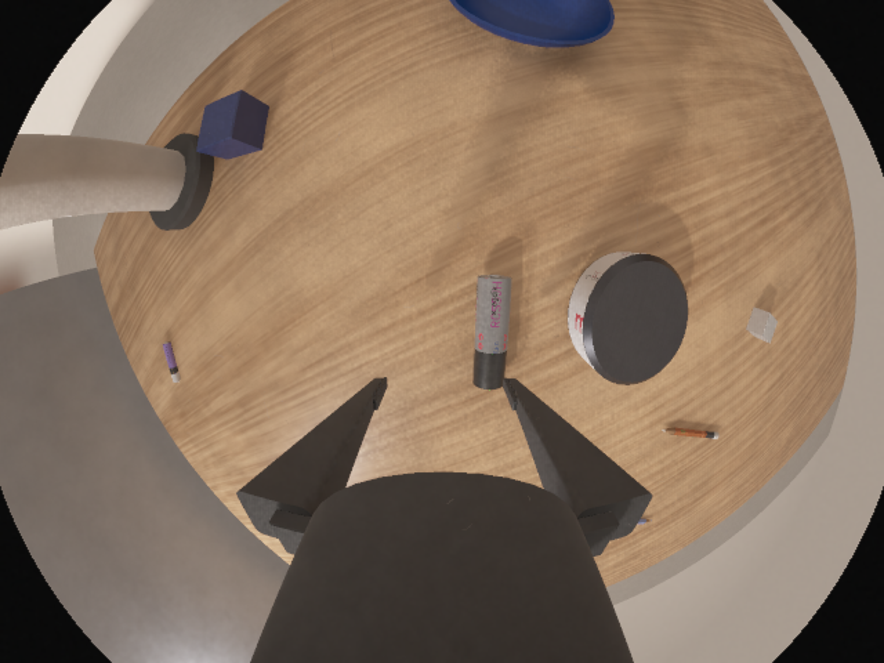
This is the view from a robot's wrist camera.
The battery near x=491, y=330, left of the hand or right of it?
right

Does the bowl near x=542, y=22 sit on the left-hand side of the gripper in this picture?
No

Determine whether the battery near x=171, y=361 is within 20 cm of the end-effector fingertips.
No

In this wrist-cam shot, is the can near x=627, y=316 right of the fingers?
Yes

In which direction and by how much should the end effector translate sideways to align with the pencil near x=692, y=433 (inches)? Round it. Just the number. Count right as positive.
10

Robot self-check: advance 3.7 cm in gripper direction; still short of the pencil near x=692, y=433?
No

